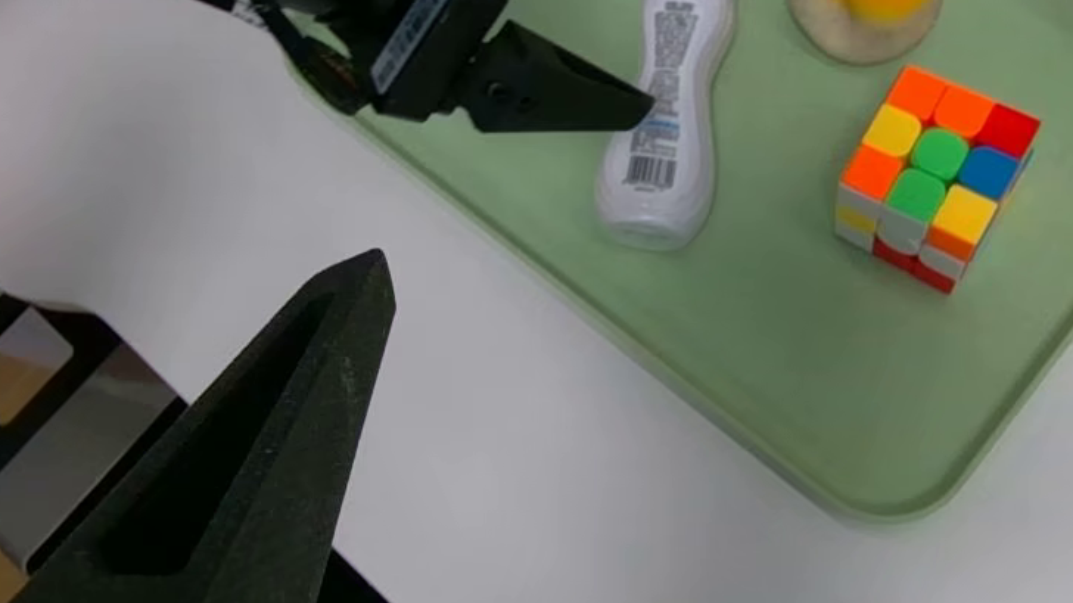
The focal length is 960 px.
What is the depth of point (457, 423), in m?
0.41
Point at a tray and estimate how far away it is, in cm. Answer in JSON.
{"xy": [861, 375], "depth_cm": 38.8}
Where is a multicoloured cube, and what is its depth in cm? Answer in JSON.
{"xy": [946, 142], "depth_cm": 35.0}
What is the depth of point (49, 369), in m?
0.57
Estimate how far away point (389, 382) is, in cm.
41.8
